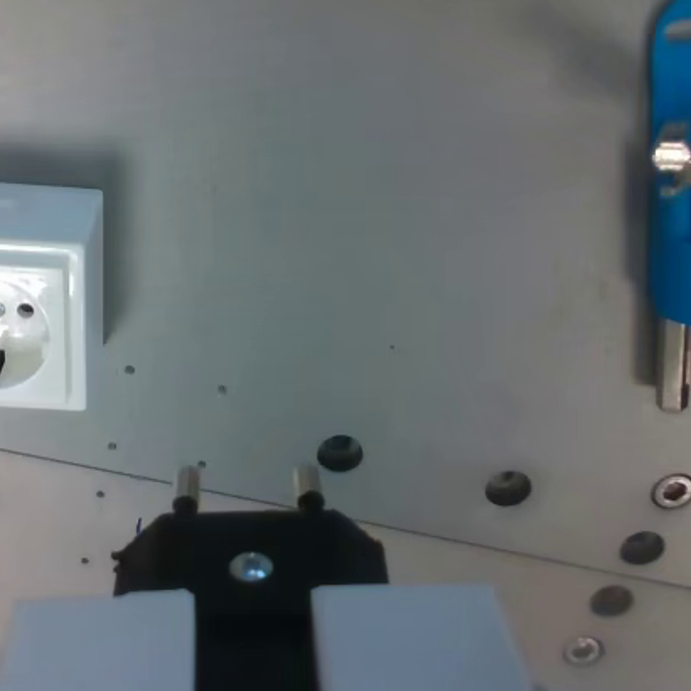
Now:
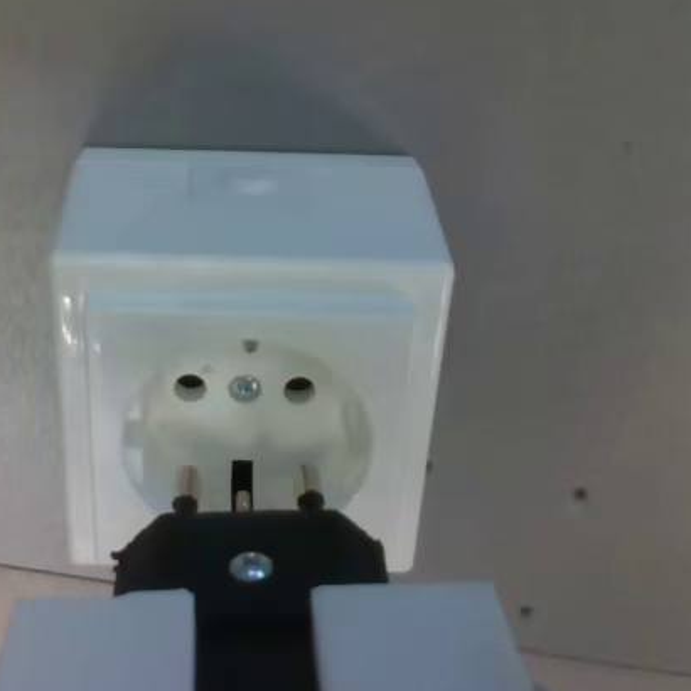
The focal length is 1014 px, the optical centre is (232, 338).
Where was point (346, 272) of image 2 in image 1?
[32, 246]
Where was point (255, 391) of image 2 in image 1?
[2, 311]
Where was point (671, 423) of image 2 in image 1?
[266, 347]
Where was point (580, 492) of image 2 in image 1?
[222, 388]
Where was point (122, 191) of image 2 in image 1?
out of view
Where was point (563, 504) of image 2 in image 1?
[213, 395]
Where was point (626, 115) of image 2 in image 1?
[211, 172]
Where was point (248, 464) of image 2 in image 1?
[2, 352]
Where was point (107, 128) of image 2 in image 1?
out of view
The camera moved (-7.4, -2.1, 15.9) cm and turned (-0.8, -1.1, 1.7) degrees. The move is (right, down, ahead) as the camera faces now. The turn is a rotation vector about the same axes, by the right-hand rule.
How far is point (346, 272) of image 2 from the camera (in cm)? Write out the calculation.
Same point in image 1: (32, 246)
Lens distortion: small
Corrected for the turn = (32, 246) rotated by (0.8, 1.1, -1.7) degrees = (49, 238)
Disparity in x = 49 - 346 = -297 px
Pixels from centre = 49 - 232 = -183 px
Depth = (focal length * move right - pixels from centre * move ahead) / disparity = (1014 * (-7.4) - (-183) * 15.9) / (-297) = (-7503.6 - (-2909.7)) / (-297) = -4593.9 / (-297) = 15.5 cm
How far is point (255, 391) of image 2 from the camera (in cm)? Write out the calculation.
Same point in image 1: (2, 311)
Lens distortion: small
Corrected for the turn = (2, 311) rotated by (0.8, 1.1, -1.7) degrees = (21, 303)
Disparity in x = 21 - 255 = -234 px
Pixels from centre = 21 - 232 = -211 px
Depth = (focal length * move right - pixels from centre * move ahead) / disparity = (1014 * (-7.4) - (-211) * 15.9) / (-234) = (-7503.6 - (-3354.9)) / (-234) = -4148.7 / (-234) = 17.7 cm
